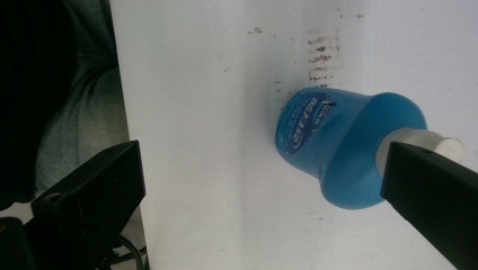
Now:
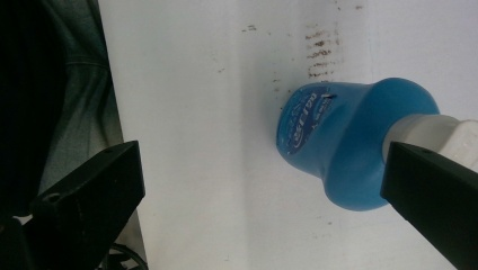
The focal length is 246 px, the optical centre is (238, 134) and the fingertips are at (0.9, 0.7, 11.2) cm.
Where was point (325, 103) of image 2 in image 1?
[325, 109]
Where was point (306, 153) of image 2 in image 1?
[304, 154]
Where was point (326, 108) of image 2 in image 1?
[326, 114]
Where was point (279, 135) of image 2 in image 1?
[278, 134]
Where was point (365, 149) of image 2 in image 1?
[361, 156]
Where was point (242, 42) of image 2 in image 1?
[248, 43]
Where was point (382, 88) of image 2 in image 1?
[379, 101]
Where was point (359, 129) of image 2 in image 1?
[355, 137]
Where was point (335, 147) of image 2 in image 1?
[333, 152]
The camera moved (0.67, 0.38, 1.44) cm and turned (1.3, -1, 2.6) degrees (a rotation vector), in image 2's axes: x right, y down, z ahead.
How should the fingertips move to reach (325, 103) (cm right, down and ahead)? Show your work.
In image 1: (325, 109)
Lens distortion: small
Without the rotation = (325, 109) rotated by (-1.3, 1, -2.6) degrees = (329, 110)
Shift in y = 110 - 103 = 7 px, too small to triangulate
Depth ≈ 19.1 cm
Right of the camera = (x - centre x) * depth / focal length = (325 - 238) * 19.1 / 246 = 6.8 cm
Down from the camera = (y - centre y) * depth / focal length = (103 - 134) * 19.1 / 246 = -2.4 cm
Offset = (right, down, depth) - fingertips = (6.8, -2.4, 19.1) - (0.9, 0.7, 11.2) = (5.9, -3.1, 7.9) cm
Would the fingertips close on that exact spot? no
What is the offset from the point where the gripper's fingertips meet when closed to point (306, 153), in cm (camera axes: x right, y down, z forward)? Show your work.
In image 1: (304, 154)
Lens distortion: small
Without the rotation = (304, 154) rotated by (-1.3, 1, -2.6) degrees = (310, 157)
Shift in x = 310 - 306 = 4 px, too small to triangulate
Depth ≈ 20.7 cm
Right of the camera = (x - centre x) * depth / focal length = (306 - 238) * 20.7 / 246 = 5.7 cm
Down from the camera = (y - centre y) * depth / focal length = (153 - 134) * 20.7 / 246 = 1.6 cm
Offset = (right, down, depth) - fingertips = (5.7, 1.6, 20.7) - (0.9, 0.7, 11.2) = (4.8, 0.9, 9.5) cm
Would the fingertips close on that exact spot? no
